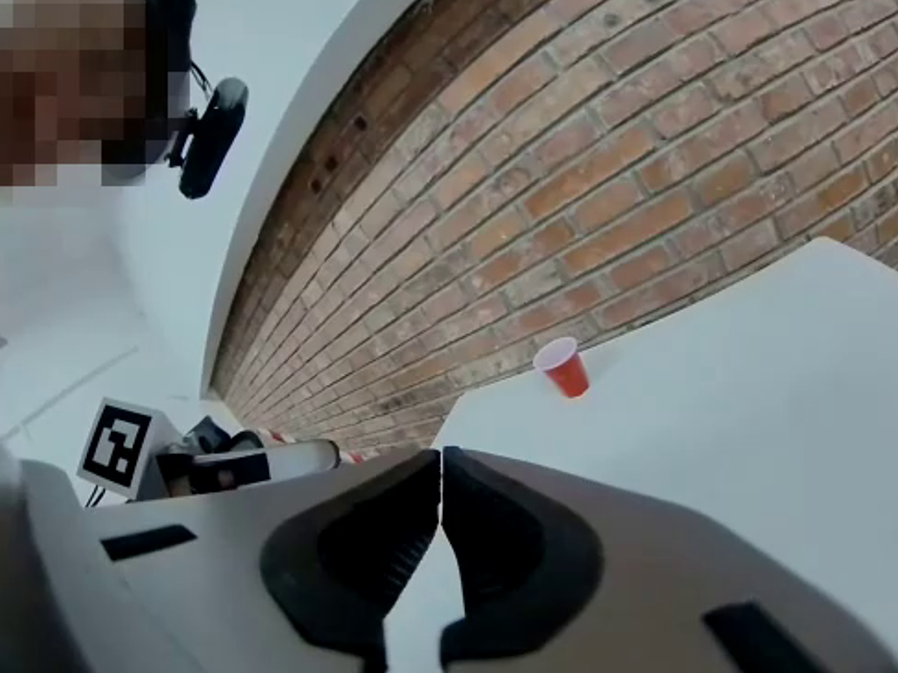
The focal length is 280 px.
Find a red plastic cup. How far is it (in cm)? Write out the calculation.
Position in the image: (559, 362)
Opposite edges: (551, 341), (569, 397)
Apparent size = sqrt((569 - 551)**2 + (397 - 341)**2) = 59 px
Actual size ~ 9.6 cm
Depth = focal length * actual size / apparent size = 280 * 9.6 / 59 = 45.6 cm
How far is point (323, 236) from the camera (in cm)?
68.7
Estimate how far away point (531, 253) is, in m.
0.486
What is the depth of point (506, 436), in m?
0.450
